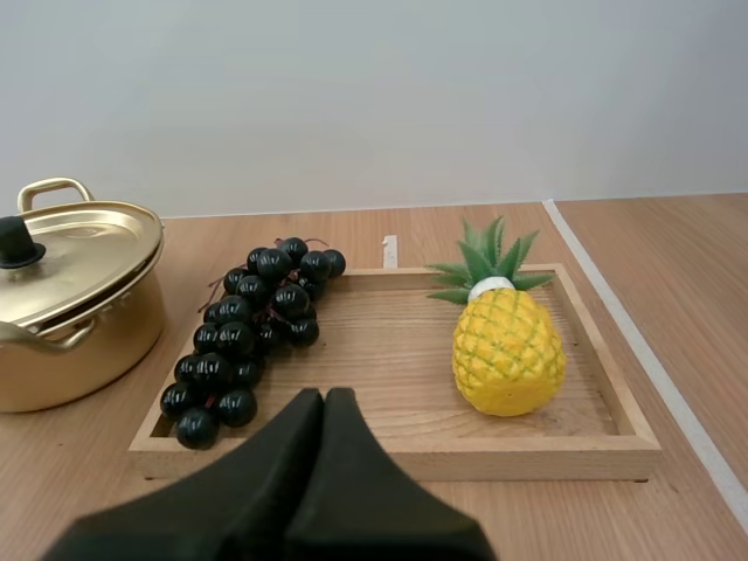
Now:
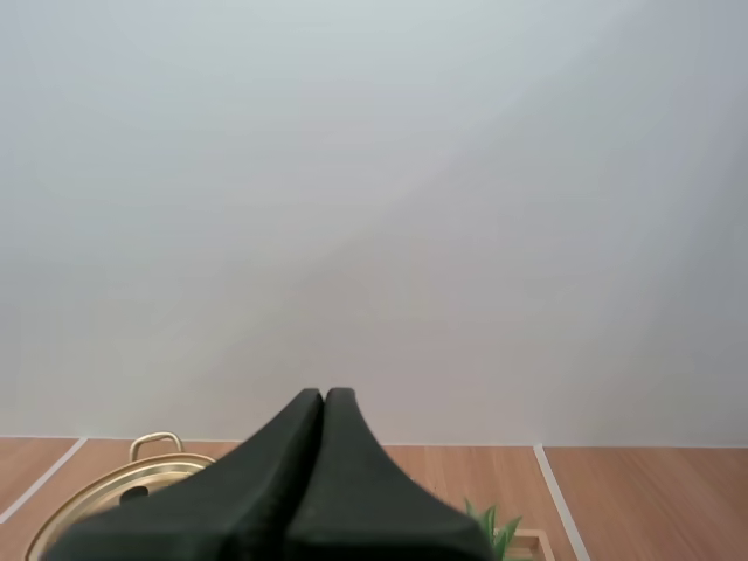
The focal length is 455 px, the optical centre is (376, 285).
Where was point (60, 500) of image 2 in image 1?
out of view
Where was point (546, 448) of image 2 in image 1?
[558, 202]
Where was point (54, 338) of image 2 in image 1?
out of view
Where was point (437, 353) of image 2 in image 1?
[424, 71]
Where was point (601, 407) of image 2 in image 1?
[631, 143]
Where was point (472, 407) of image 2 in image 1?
[469, 151]
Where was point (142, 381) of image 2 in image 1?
[42, 141]
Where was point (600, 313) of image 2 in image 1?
out of view
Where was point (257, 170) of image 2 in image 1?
out of view
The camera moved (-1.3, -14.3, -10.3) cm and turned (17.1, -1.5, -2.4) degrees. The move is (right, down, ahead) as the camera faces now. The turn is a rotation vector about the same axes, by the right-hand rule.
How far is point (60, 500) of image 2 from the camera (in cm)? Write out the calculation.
Match in image 1: out of view, so can't triangulate
Depth by eye ≈ 51.6 cm
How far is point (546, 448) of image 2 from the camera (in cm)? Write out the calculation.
Match in image 1: (558, 202)
Lens distortion: small
Corrected for the turn = (558, 202) rotated by (-17.1, 1.5, 2.4) degrees = (571, 347)
Parallax in y = 347 - 448 = -101 px
Pixels from centre = 347 - 285 = 62 px
Depth = (focal length · move down - pixels from centre · move ahead) / parallax = (455 · (-14.3) - 62 · (-10.3)) / (-101) = (-6506.5 - (-638.6)) / (-101) = -5867.9 / (-101) = 58.1 cm
